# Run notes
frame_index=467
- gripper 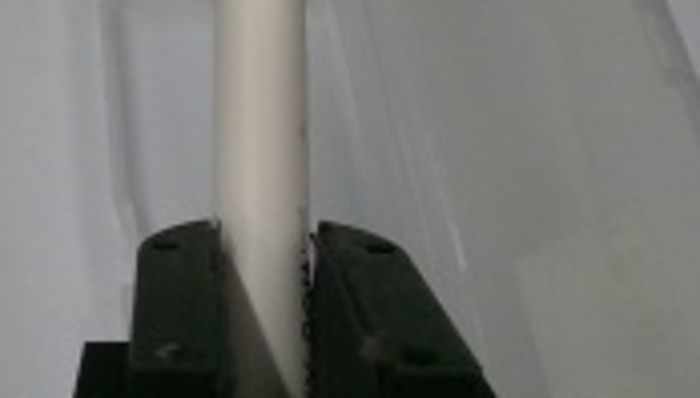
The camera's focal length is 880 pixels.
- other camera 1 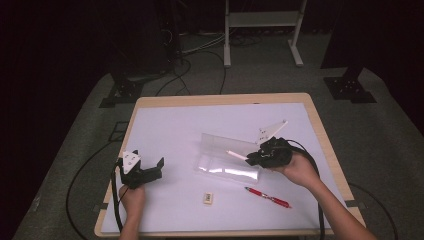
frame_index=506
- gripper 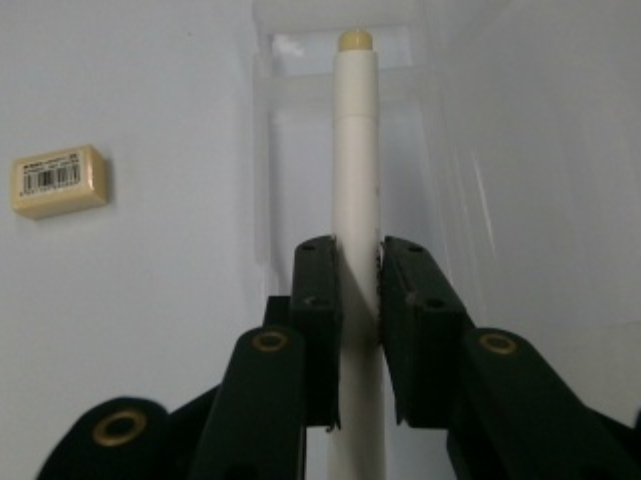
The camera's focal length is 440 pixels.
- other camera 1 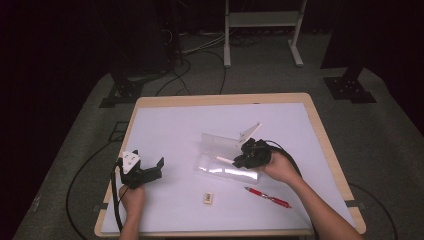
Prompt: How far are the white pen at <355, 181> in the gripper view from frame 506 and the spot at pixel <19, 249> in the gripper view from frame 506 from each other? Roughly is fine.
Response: 15 centimetres

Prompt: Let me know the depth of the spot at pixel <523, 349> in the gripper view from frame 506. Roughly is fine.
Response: 7 centimetres

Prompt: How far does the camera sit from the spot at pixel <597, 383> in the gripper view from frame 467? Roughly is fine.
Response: 17 centimetres

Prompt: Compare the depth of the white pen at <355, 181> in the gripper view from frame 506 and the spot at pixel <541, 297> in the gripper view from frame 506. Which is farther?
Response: the spot at pixel <541, 297> in the gripper view from frame 506

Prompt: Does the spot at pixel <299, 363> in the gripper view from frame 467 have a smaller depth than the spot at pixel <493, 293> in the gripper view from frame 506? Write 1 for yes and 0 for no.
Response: 1

